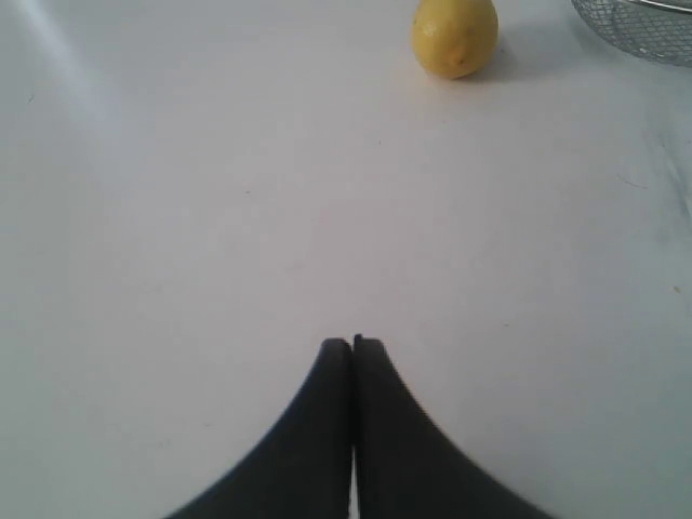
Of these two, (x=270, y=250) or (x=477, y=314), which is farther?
(x=270, y=250)

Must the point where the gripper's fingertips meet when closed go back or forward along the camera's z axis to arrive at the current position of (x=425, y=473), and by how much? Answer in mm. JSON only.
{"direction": "back", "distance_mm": 51}

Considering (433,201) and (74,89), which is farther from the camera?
(74,89)

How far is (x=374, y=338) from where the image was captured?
0.789 ft

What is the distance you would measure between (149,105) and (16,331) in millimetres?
191

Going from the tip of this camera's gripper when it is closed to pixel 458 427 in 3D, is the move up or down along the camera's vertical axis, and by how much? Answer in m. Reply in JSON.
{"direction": "down", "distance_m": 0.044}

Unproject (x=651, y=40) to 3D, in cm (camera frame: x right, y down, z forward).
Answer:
(18.1, -11.5, 31.6)

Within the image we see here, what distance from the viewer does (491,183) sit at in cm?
29.4

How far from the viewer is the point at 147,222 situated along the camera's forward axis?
1.026ft

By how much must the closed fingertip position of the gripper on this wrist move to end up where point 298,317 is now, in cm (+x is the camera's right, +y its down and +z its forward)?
(-2.3, 0.7, 13.5)

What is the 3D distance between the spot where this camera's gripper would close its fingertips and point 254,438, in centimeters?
11.9

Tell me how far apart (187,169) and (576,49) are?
271 mm

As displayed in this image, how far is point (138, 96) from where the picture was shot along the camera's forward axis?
1.334 feet

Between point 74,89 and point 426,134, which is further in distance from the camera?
point 74,89

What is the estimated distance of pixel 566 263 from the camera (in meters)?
0.253

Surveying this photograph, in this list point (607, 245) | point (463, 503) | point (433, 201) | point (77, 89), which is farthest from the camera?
point (77, 89)

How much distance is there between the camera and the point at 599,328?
0.229 m

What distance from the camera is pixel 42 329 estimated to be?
0.272 metres

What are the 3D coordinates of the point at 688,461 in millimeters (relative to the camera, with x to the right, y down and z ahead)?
(123, 81, 191)

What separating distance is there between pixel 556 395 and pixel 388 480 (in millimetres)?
170

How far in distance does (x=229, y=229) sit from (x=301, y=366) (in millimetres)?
98

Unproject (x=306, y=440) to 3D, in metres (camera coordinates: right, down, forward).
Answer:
(-0.005, 0.029, 0.077)

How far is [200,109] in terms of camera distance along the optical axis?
1.257 feet

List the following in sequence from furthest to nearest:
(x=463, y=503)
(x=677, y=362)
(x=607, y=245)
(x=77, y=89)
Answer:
(x=77, y=89), (x=607, y=245), (x=677, y=362), (x=463, y=503)

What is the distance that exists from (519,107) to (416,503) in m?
0.309

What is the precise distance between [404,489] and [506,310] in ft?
0.618

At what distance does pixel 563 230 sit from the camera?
0.871 feet
